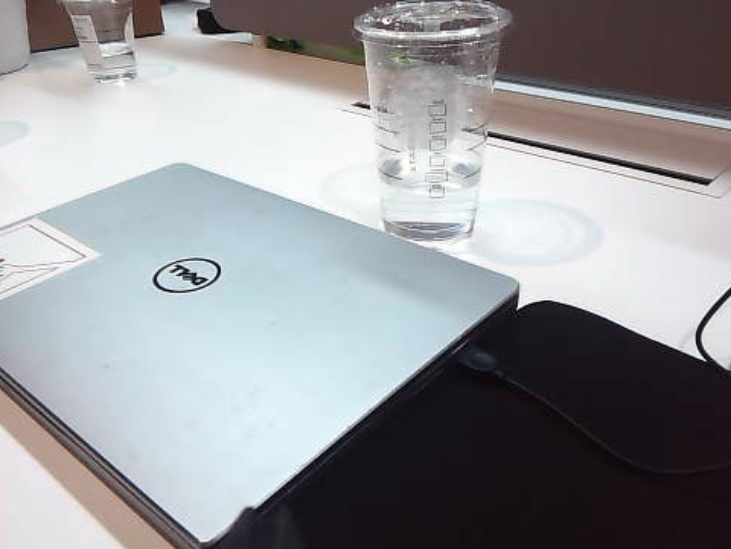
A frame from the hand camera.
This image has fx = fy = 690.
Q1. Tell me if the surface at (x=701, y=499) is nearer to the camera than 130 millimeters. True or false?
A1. false

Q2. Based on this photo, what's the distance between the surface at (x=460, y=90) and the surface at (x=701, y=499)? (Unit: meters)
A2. 0.244 meters

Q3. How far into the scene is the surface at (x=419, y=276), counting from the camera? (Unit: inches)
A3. 15.6 inches

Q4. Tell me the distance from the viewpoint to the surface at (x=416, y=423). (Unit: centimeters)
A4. 31.2 centimeters

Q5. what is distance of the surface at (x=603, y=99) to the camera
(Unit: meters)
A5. 0.730 meters

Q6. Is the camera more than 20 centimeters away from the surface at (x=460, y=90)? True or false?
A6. true

